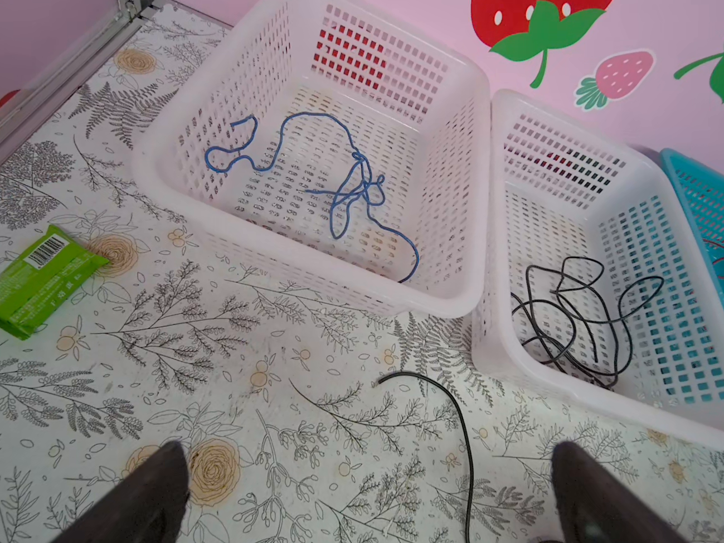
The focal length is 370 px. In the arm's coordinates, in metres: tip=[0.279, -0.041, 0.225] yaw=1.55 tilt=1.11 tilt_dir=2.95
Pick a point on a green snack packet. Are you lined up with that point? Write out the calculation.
Green snack packet: at (33, 279)
Going straight down, the gripper lands at: (266, 510)
Gap right in the picture ≈ -0.188 m
Gap up in the picture ≈ 0.128 m
Picture right, in the arm's axes = (cos(yaw), sin(yaw)) = (cos(1.55), sin(1.55)) = (0.021, 1.000)
Picture up, in the arm's axes = (-sin(yaw), cos(yaw)) = (-1.000, 0.021)
Move = gap right × picture right + gap up × picture up = -0.188 × (0.021, 1.000) + 0.128 × (-1.000, 0.021) = (-0.132, -0.185) m
Goal = tip + move = (0.279, -0.041) + (-0.132, -0.185) = (0.147, -0.226) m
Length of the move = √((-0.132)² + (-0.185)²) = 0.227 m
Lined up (within 0.02 m)? 0.227 ≥ 0.02, so no
